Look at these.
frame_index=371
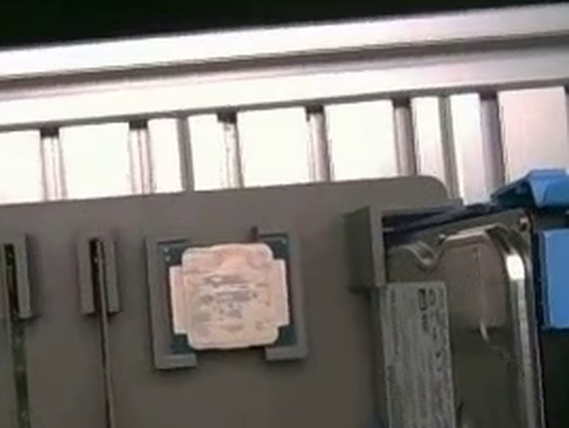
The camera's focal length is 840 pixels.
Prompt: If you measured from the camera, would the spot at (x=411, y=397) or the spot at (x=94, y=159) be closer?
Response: spot at (x=411, y=397)

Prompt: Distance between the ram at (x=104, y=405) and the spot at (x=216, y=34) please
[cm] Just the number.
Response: 17.3

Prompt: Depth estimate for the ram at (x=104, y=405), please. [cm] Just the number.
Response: 34.8

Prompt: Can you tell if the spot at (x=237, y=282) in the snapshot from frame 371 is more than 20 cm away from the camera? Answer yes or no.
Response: yes

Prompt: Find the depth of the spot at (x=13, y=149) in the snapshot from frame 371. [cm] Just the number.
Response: 36.2

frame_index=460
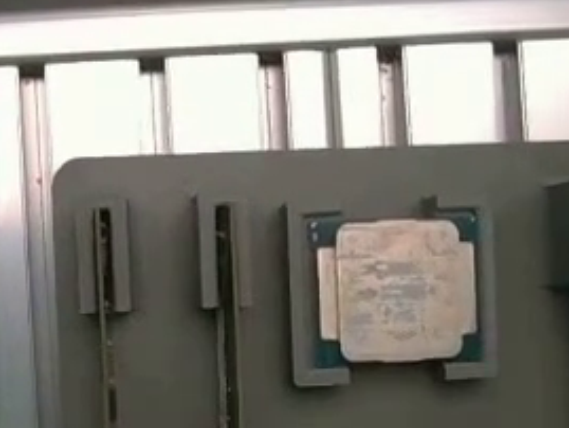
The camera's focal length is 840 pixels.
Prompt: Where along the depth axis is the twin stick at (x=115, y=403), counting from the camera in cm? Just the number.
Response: 25.7

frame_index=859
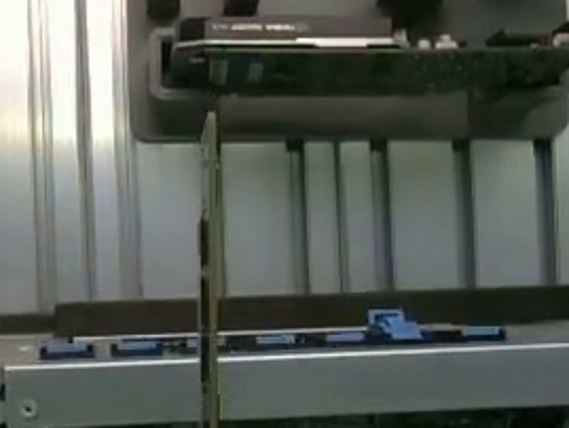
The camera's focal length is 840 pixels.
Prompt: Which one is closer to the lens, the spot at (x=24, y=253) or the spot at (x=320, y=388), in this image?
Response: spot at (x=320, y=388)

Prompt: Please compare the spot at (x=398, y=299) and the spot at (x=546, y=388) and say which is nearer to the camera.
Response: spot at (x=546, y=388)

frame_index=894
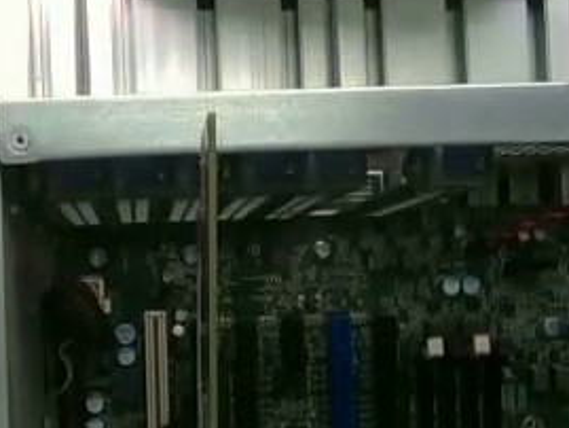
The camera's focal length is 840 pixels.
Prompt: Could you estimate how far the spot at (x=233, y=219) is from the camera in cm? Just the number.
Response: 36.1

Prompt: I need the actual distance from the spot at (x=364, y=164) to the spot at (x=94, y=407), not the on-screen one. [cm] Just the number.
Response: 16.4

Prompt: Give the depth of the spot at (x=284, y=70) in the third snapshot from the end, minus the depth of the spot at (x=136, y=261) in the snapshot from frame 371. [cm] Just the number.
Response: -7.0

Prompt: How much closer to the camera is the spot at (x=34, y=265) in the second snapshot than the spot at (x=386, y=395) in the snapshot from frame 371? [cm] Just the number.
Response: 8.3

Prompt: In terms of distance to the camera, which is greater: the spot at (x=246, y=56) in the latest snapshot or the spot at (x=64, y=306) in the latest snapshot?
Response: spot at (x=246, y=56) in the latest snapshot

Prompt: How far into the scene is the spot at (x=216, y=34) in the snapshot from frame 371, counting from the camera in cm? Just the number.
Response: 38.4

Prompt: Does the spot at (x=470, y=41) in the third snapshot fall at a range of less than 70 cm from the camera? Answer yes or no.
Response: yes

